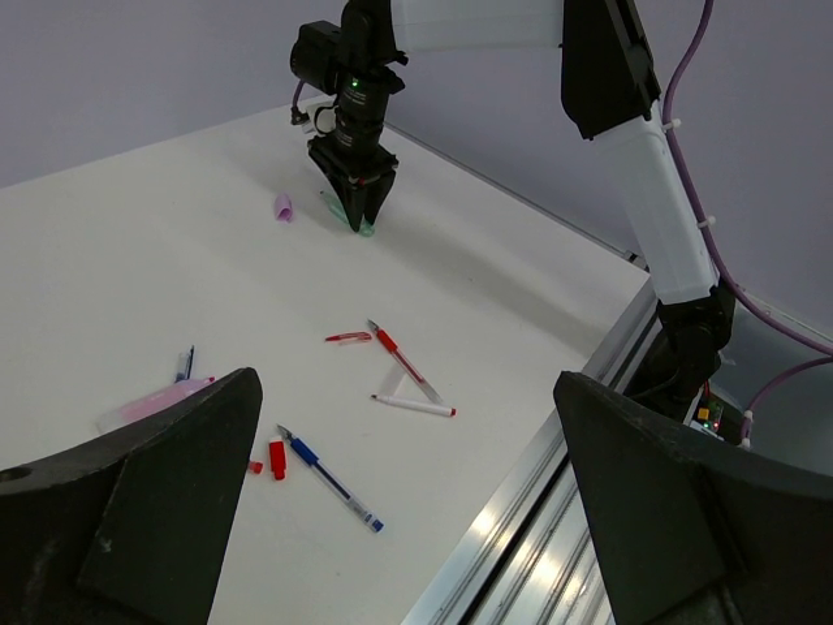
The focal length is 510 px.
**Question:** Should a person facing the camera turn left to look at the red cap located at <276, 445>?
[A] yes
[B] no
**Answer:** [B] no

**Question:** If I nudge the red cap located at <276, 445> horizontally to increase its separation from the gripper, does it move right or left?
[A] right
[B] left
**Answer:** [B] left

**Question:** Taking the top-left corner as the origin, which would have the minimum y pixel coordinate, the red pen located at <380, 332> or the red cap located at <276, 445>?
[A] the red cap
[B] the red pen
**Answer:** [B] the red pen

